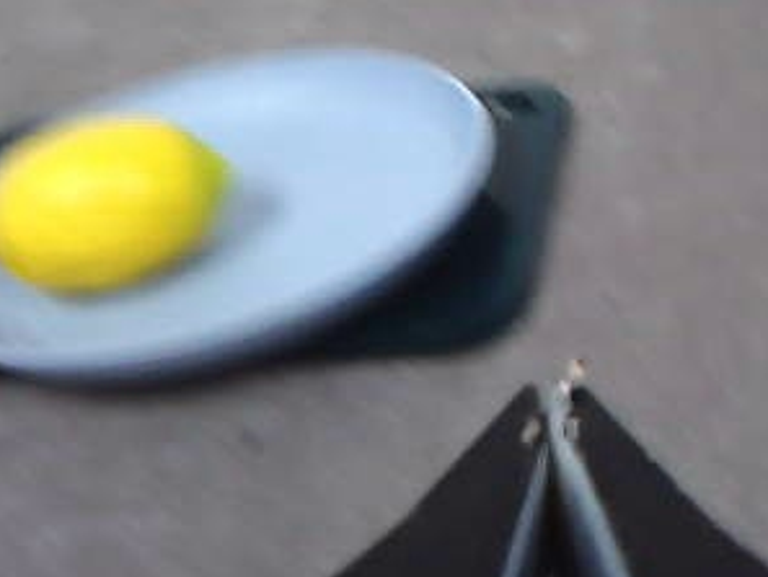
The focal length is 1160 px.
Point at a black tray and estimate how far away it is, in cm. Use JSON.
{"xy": [466, 296], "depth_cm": 37.4}
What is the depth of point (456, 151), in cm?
41.7
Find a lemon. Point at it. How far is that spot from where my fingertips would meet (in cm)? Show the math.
Where the fingertips would meet: pixel (562, 470), depth ≈ 12.3 cm
Lemon: pixel (94, 205), depth ≈ 37.3 cm
Forward = object depth − fingertip depth = 37.3 − 12.3 = 25.0 cm
Right of the fingertips ≈ -14.7 cm
Down from the fingertips ≈ -2.5 cm
Straight-line distance = √(forward² + right² + down²) = √(25.0² + (-14.7)² + (-2.5)²) = 29.1 cm
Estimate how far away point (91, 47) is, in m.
0.61
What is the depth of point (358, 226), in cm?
40.8
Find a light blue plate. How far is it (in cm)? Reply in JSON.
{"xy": [358, 153], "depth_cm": 44.8}
